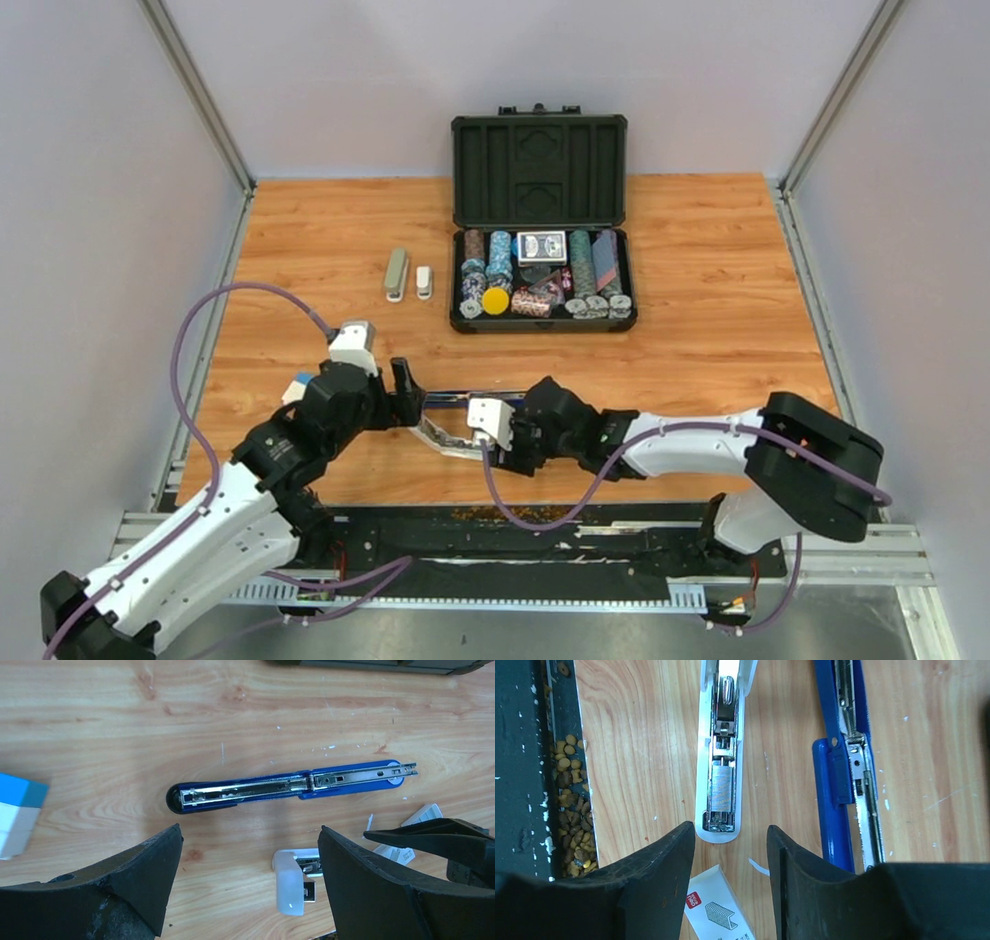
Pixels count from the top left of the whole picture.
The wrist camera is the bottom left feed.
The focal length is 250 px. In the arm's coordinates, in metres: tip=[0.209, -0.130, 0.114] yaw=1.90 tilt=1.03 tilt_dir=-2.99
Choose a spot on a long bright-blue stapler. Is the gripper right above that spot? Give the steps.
Long bright-blue stapler: pixel (292, 784)
Where the gripper would land: (218, 830)
Error right in the picture: about 0.068 m
Error up in the picture: about 0.047 m
Picture right, in the arm's axes = (cos(yaw), sin(yaw)) = (cos(1.90), sin(1.90)) = (-0.323, 0.946)
Picture up, in the arm's axes = (-sin(yaw), cos(yaw)) = (-0.946, -0.323)
Move = error right * picture right + error up * picture up = 0.068 * (-0.323, 0.946) + 0.047 * (-0.946, -0.323) = (-0.066, 0.049) m
Goal = tip + move = (0.209, -0.130) + (-0.066, 0.049) = (0.143, -0.081) m
Distance to move = sqrt((-0.066)^2 + 0.049^2) = 0.082 m
Lined up (within 0.02 m)? 0.082 >= 0.02, so no
